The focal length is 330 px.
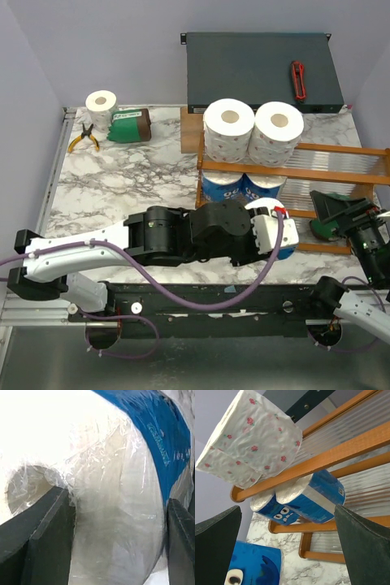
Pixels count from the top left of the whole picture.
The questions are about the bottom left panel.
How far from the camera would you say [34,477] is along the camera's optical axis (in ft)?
0.454

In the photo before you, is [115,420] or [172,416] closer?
[115,420]

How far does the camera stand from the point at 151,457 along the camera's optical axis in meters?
0.121

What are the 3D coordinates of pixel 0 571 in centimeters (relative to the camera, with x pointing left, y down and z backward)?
(1.8, 1.5, -6.4)

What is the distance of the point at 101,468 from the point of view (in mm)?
127

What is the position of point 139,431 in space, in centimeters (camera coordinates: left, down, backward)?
(-1.6, -2.2, -12.2)

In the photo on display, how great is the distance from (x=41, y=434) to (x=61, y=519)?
0.038 metres

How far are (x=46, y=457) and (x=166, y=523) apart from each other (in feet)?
0.178

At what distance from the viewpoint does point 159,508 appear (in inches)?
4.85

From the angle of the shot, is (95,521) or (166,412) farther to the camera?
(166,412)

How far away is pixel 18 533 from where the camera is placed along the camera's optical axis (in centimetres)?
9.0

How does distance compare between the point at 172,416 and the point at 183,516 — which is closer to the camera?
the point at 183,516

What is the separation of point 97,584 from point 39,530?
56mm

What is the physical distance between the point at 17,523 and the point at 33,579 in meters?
0.025

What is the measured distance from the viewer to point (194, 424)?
1.555 ft

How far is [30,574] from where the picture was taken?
0.250ft

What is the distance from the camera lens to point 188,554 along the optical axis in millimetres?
83
